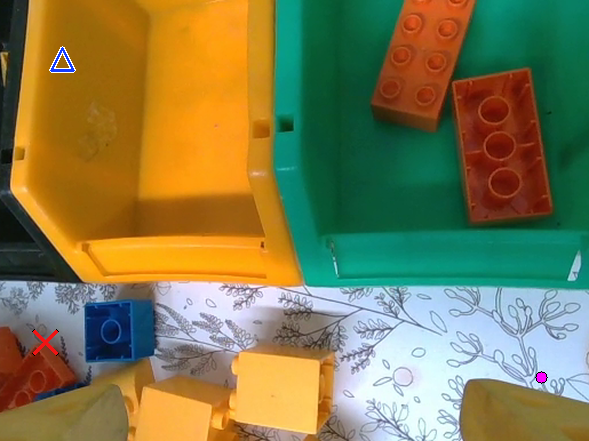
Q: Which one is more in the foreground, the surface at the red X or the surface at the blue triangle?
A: the surface at the blue triangle
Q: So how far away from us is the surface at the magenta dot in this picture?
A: about 7.6 inches
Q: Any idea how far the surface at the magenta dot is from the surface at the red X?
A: about 10.8 inches
